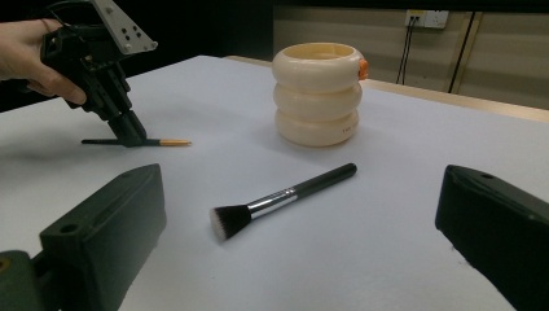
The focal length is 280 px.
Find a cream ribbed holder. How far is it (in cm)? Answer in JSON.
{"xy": [319, 69], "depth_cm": 27.4}
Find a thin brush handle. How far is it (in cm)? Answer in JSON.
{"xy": [262, 206], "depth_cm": 23.5}
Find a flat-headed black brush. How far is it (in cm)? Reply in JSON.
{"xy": [231, 218], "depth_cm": 22.0}
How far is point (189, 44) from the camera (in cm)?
104.5
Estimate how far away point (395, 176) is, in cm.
27.5
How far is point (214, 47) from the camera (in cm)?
114.5
